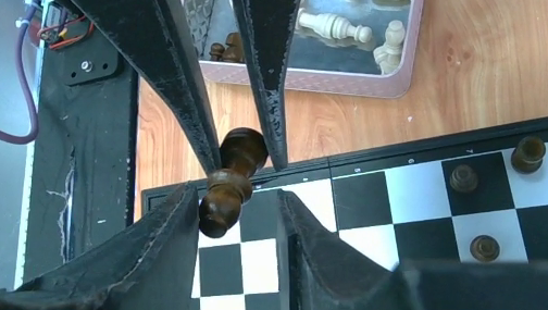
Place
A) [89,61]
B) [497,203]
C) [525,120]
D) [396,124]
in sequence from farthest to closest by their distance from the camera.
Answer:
[89,61], [396,124], [525,120], [497,203]

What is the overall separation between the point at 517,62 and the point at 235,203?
26.0 cm

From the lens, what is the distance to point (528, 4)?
321 mm

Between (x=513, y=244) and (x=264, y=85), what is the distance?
216mm

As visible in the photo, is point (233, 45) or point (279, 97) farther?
point (233, 45)

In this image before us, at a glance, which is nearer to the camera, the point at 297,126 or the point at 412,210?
the point at 412,210

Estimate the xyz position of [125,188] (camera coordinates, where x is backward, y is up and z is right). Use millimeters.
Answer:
(-413, -30, -133)

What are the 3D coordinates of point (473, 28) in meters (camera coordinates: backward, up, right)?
(-0.332, 0.089, 0.140)

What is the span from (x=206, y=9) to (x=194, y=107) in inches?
11.36

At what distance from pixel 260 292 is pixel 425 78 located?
0.625 ft

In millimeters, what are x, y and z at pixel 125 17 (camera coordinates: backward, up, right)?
(-101, 30, -33)

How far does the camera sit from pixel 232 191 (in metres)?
0.141

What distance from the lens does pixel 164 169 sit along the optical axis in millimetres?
403

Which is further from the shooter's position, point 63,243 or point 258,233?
point 63,243

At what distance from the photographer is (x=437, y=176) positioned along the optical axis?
11.78 inches

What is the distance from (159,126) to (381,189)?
0.681 feet

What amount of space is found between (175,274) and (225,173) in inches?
1.79

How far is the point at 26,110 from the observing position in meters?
0.479

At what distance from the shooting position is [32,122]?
0.446 metres

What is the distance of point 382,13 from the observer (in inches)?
13.63

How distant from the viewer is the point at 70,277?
0.244 ft

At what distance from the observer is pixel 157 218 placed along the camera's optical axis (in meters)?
0.112

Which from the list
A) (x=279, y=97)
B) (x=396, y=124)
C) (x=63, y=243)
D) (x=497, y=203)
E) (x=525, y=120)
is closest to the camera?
(x=279, y=97)
